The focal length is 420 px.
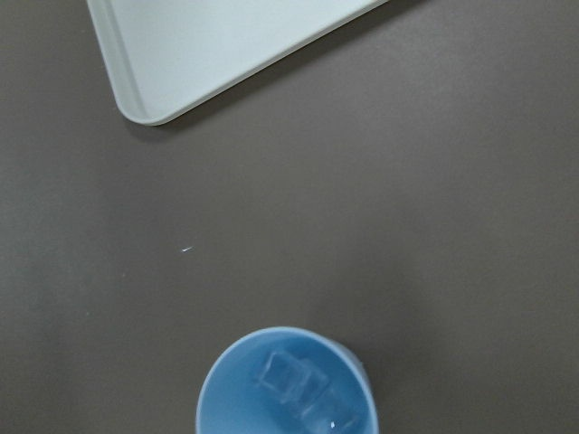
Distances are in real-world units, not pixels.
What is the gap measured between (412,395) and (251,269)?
0.122 meters

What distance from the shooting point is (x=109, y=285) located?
304mm

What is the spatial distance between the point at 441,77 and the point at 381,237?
0.112 m

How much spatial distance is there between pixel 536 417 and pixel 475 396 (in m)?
0.031

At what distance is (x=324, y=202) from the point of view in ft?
0.899

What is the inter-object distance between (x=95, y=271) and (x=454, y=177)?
25.8 centimetres

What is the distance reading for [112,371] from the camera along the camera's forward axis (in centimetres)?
28.8

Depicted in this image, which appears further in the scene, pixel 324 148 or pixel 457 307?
pixel 324 148

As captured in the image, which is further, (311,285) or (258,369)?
(311,285)

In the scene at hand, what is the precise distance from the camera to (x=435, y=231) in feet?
0.825

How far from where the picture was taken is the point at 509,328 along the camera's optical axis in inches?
9.06

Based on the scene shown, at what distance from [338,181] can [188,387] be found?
166 millimetres

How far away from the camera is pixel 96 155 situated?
0.332 m

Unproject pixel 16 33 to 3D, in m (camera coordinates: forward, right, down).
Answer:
(0.388, -0.256, -0.171)

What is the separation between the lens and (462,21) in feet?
0.903

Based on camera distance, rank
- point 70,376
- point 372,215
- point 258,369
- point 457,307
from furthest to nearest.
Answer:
point 70,376 → point 372,215 → point 457,307 → point 258,369

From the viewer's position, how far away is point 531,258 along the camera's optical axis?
23.5cm

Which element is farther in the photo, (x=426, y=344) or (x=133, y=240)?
(x=133, y=240)

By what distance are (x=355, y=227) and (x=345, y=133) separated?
65mm

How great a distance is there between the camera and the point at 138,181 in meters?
0.316

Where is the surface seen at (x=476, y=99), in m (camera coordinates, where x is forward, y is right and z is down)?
(0.262, 0.116, -0.073)

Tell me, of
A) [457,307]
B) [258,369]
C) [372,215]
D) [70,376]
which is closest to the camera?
[258,369]

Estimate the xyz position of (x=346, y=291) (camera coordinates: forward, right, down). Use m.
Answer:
(0.258, 0.034, 0.047)
